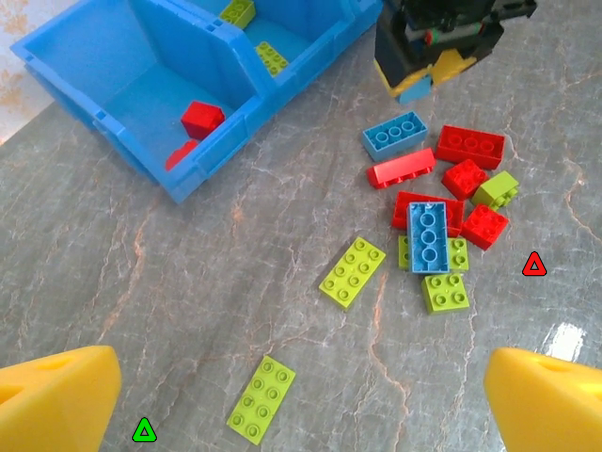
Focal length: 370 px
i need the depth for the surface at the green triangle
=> 12.6 inches.
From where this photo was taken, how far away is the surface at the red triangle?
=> 13.7 inches.
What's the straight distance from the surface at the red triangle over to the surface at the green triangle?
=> 15.2 inches.
